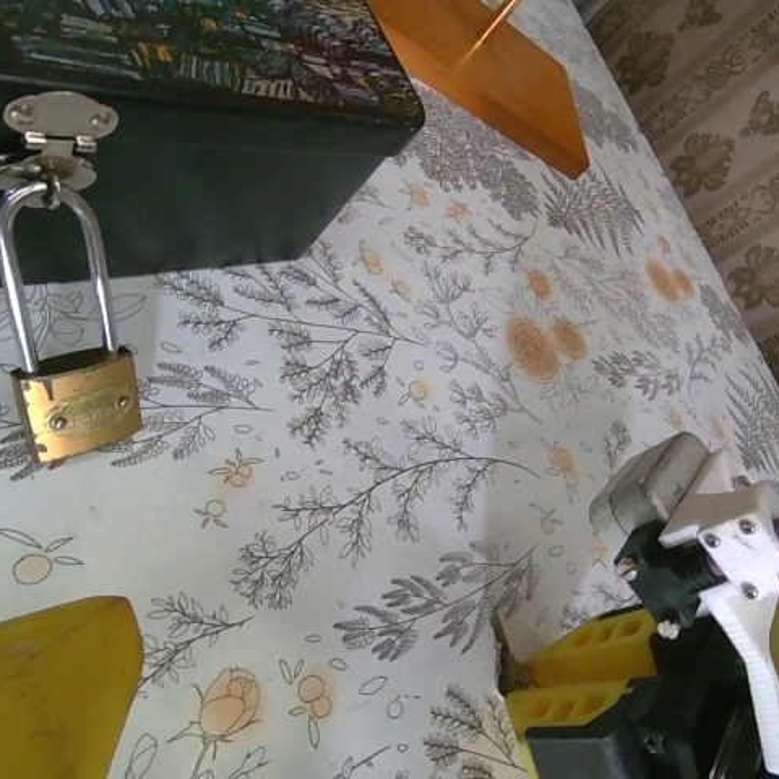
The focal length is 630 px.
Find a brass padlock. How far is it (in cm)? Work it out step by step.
Pixel: (77, 398)
Endpoints: (31, 182), (90, 450)
Size in pixels = sqrt((90 - 31)**2 + (450 - 182)**2) = 274 px
True size ~ 7.2 cm
Depth = focal length * true size / size in pixels = 630 * 7.2 / 274 = 16.6 cm
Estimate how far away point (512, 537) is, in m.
0.28
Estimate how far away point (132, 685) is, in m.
0.09
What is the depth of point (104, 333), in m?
0.18
